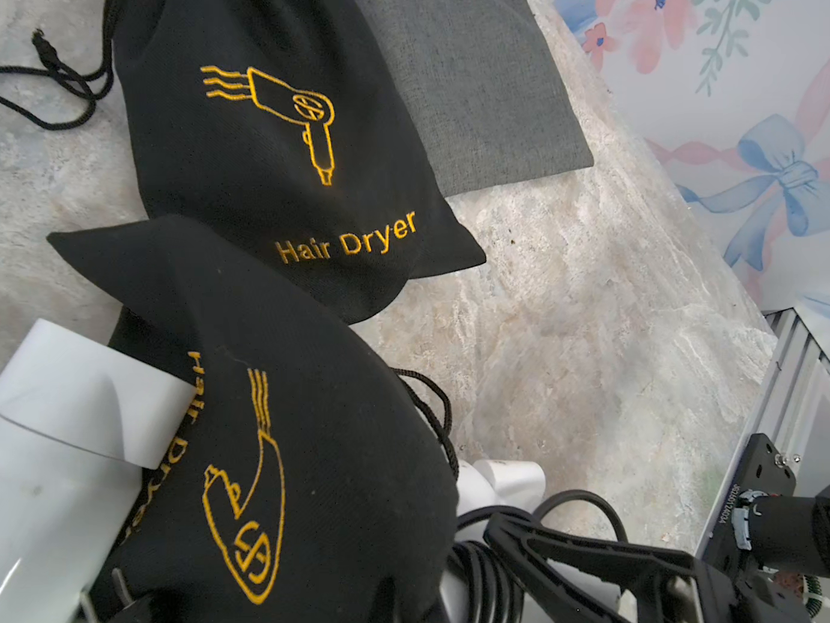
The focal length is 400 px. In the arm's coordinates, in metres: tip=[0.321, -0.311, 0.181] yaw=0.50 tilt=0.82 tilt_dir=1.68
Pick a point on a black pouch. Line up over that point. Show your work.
Black pouch: at (277, 146)
Spot straight below the gripper: (303, 528)
Error right in the picture ~ -0.036 m
Error up in the picture ~ 0.179 m
Picture right, in the arm's axes = (cos(yaw), sin(yaw)) = (cos(0.50), sin(0.50)) = (0.878, 0.479)
Picture up, in the arm's axes = (-sin(yaw), cos(yaw)) = (-0.479, 0.878)
Move = error right * picture right + error up * picture up = -0.036 * (0.878, 0.479) + 0.179 * (-0.479, 0.878) = (-0.117, 0.140) m
New position = tip + move = (0.321, -0.311) + (-0.117, 0.140) = (0.204, -0.171) m
Length of the move = sqrt((-0.117)**2 + 0.140**2) = 0.182 m
Lined up already (within 0.02 m)? 0.182 >= 0.02, so no
